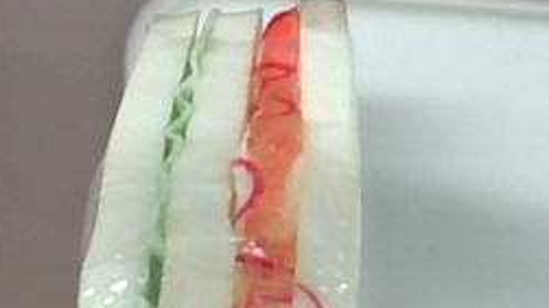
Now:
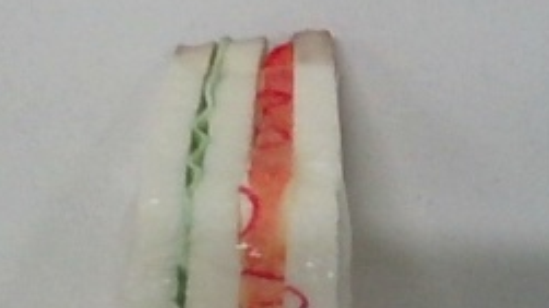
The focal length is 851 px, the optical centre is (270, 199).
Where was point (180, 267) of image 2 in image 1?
moved
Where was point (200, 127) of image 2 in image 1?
moved
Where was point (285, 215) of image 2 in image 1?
moved
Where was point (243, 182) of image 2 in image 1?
moved
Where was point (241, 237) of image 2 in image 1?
moved
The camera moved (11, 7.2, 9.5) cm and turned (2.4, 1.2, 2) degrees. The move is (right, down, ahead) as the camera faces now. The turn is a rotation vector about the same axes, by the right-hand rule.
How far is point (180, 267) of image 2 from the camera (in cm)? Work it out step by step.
Same point in image 1: it moved, so can't triangulate
Estimated depth: about 19.7 cm
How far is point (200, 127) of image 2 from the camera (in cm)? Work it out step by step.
Same point in image 1: it moved, so can't triangulate
Estimated depth: about 22.0 cm
